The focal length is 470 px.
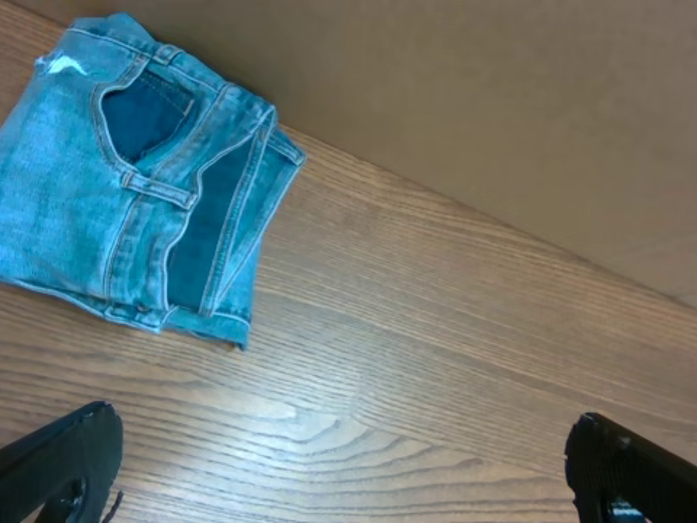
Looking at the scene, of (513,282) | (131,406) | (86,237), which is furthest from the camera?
(513,282)

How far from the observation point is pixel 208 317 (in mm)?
340

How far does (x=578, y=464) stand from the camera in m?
0.091

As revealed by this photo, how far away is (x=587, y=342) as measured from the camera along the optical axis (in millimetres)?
536

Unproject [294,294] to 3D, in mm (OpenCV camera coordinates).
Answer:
(-48, 29, 419)

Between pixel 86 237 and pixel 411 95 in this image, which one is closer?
pixel 86 237

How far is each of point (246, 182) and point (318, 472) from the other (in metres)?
0.239

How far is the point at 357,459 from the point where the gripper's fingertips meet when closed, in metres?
0.330

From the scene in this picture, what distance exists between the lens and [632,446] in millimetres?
76

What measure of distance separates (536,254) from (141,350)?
0.426m

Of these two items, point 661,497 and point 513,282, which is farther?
point 513,282

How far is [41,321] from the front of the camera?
33.8cm

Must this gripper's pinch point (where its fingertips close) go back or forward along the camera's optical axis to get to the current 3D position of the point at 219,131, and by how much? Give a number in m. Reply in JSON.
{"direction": "forward", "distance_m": 0.251}

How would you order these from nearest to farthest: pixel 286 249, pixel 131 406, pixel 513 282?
pixel 131 406, pixel 286 249, pixel 513 282

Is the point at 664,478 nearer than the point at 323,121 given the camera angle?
Yes

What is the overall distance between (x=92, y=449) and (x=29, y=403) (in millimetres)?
300

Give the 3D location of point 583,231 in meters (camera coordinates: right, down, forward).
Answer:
(0.252, -0.032, 0.505)

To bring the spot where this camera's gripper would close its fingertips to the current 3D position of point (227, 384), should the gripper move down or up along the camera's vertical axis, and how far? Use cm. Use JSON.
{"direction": "down", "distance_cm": 6.4}

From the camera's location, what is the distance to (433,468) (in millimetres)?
420

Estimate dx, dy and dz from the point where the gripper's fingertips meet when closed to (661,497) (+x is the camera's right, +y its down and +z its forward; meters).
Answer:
(0.047, 0.000, -0.027)

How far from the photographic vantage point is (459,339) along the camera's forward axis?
0.471 m

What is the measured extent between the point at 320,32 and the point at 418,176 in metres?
0.190

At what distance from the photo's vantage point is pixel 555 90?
0.333 m

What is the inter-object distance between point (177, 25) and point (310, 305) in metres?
0.248

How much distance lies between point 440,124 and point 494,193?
0.382 feet

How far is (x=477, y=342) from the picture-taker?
0.478 metres

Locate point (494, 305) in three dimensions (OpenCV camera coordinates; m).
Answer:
(0.155, 0.047, 0.500)
